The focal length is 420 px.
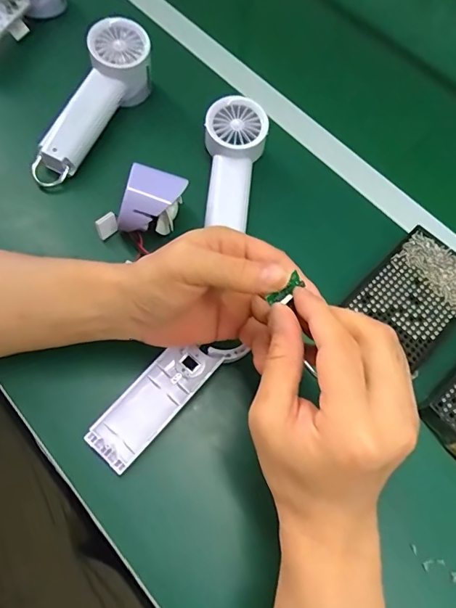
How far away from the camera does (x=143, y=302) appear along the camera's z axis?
0.919 ft

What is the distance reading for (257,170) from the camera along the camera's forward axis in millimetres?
449

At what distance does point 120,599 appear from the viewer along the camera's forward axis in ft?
1.57

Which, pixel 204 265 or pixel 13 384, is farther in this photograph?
pixel 13 384

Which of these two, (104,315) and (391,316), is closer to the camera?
(104,315)

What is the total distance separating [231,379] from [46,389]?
0.16 meters

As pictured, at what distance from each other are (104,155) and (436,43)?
0.66 m

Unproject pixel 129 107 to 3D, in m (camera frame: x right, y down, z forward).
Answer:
(-0.112, -0.223, 0.476)

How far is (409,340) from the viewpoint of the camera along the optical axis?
0.38m

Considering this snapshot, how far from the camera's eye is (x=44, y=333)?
30.8 cm

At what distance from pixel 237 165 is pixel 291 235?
0.12 meters

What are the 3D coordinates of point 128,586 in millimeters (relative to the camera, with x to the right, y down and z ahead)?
(-115, 325, 482)

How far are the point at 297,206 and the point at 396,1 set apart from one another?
1.633 ft

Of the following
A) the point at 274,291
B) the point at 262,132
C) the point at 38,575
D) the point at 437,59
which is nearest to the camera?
the point at 274,291

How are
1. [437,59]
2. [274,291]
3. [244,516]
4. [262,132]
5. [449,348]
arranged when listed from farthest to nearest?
1. [437,59]
2. [262,132]
3. [449,348]
4. [244,516]
5. [274,291]

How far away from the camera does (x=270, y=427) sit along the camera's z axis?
0.755 ft

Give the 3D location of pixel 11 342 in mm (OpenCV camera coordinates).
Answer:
(-164, 29, 318)

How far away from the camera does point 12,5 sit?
47.1 cm

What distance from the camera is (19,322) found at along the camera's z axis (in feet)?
1.00

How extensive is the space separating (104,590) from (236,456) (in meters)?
0.28

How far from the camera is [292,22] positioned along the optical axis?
1075 millimetres

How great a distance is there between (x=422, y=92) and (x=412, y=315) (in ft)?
2.05

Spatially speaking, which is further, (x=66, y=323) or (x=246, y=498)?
(x=246, y=498)
